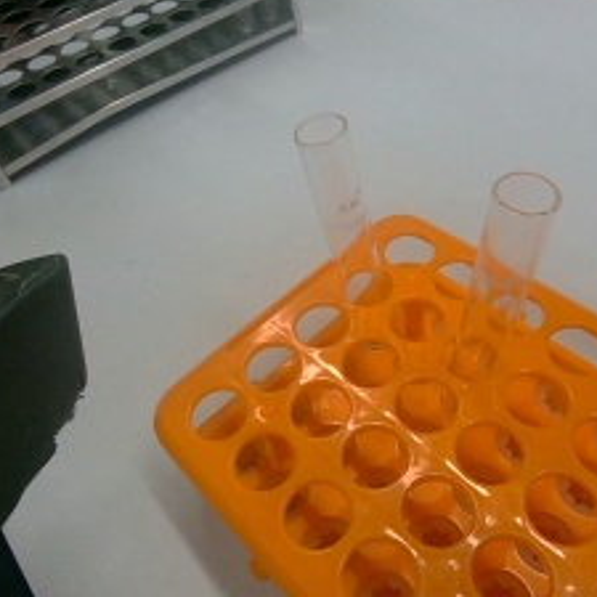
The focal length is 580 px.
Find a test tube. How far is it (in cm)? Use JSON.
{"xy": [524, 195], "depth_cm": 12.6}
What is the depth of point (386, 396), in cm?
17.4
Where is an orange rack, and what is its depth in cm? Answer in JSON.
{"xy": [401, 481], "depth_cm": 15.6}
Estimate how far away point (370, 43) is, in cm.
41.5
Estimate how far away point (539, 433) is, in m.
0.16
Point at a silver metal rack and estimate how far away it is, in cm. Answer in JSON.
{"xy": [43, 57], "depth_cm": 35.9}
